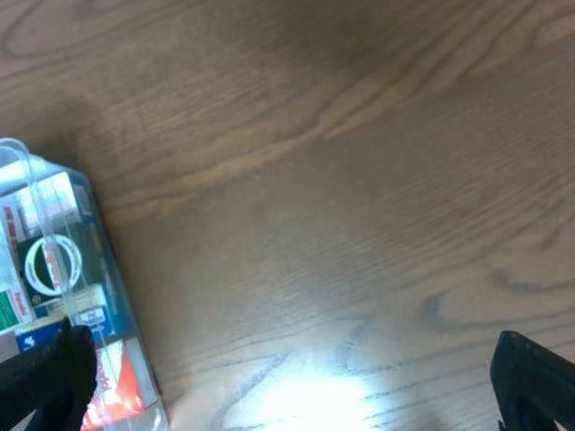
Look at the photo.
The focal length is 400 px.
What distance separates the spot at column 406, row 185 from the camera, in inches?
15.3
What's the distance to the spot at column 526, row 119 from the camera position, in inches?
14.8
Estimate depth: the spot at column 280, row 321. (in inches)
15.7
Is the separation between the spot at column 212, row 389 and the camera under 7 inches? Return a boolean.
False
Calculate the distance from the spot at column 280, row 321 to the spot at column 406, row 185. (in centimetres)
18.3
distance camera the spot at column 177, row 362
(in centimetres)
41.2
